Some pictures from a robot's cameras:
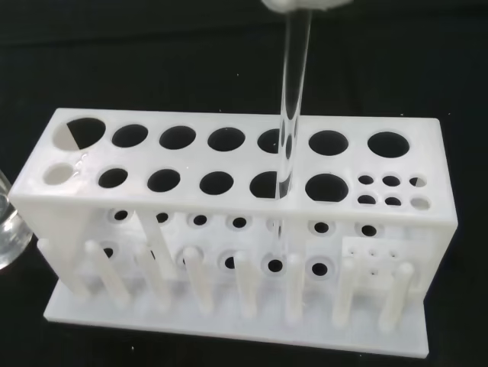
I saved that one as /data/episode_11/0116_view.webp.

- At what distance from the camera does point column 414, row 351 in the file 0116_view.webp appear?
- roughly 10.5 inches
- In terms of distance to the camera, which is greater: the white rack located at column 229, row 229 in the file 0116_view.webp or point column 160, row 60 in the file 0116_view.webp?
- point column 160, row 60 in the file 0116_view.webp
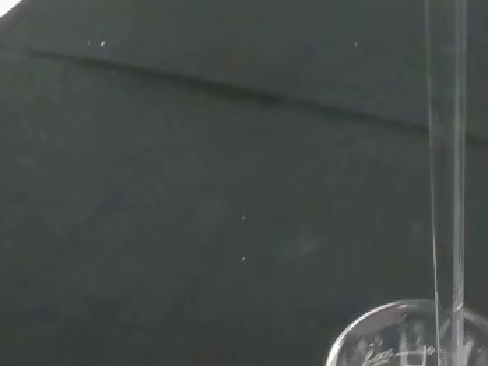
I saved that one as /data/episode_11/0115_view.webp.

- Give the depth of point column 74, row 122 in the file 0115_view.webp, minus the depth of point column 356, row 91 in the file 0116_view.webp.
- 6.4 inches
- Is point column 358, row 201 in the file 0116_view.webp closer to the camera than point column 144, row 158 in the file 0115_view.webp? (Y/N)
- Y
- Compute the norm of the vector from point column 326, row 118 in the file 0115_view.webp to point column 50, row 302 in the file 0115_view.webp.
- roughly 8.3 inches
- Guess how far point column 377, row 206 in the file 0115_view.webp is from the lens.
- roughly 19.4 inches
